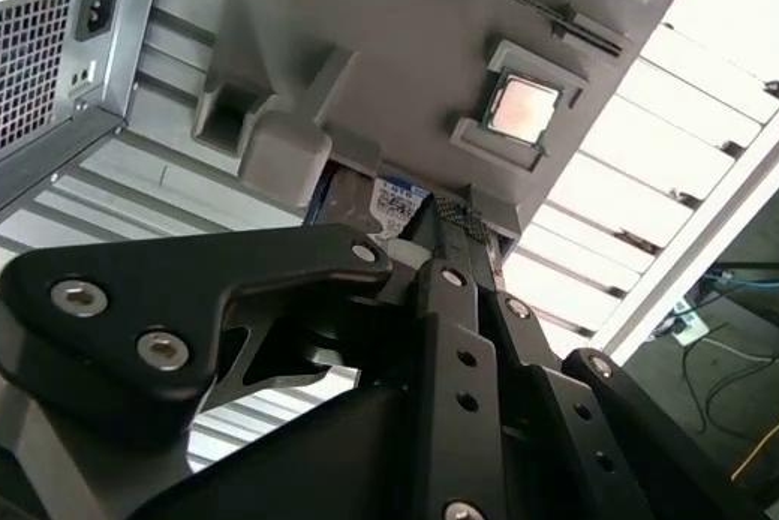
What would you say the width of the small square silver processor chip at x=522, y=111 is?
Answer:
35 millimeters.
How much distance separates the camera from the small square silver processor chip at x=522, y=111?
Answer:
336 millimeters.
